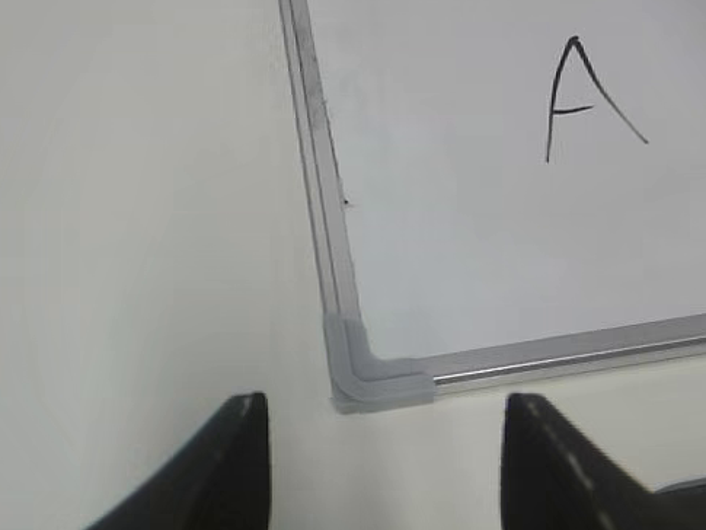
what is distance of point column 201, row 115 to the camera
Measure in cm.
44 cm
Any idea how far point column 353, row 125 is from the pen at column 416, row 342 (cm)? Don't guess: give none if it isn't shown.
none
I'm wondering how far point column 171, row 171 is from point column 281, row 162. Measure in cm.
7 cm
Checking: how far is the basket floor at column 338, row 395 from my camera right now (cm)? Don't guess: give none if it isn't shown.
none
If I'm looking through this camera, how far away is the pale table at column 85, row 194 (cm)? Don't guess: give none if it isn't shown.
42 cm
